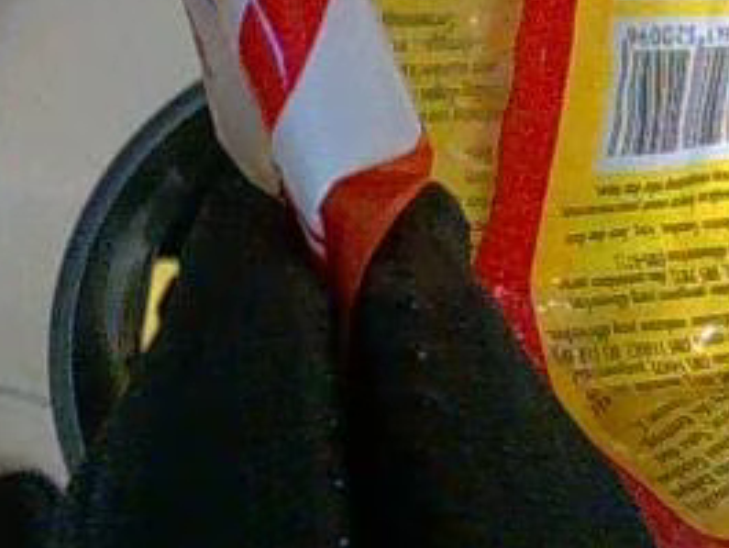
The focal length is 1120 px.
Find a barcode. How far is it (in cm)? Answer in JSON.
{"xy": [683, 97], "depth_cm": 12.9}
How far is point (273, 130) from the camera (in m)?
0.08
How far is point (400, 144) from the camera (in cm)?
8.1
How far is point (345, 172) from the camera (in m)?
0.08
